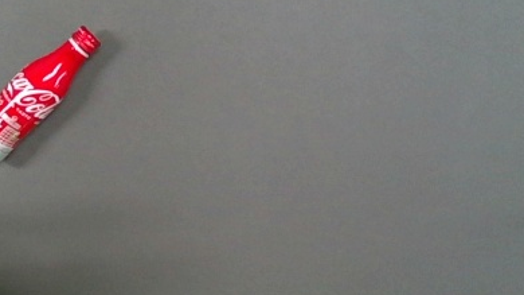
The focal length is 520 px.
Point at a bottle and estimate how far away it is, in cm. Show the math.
Location: (39, 86)
Edges: (12, 78), (48, 114)
Span in the image = sqrt((48 - 12)**2 + (114 - 78)**2) = 51 px
Physical span ~ 5.2 cm
Distance from the camera = focal length * physical span / span in the image = 520 * 5.2 / 51 = 53.0 cm
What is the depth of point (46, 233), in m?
0.619
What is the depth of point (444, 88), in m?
0.585
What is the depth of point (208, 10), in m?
0.569
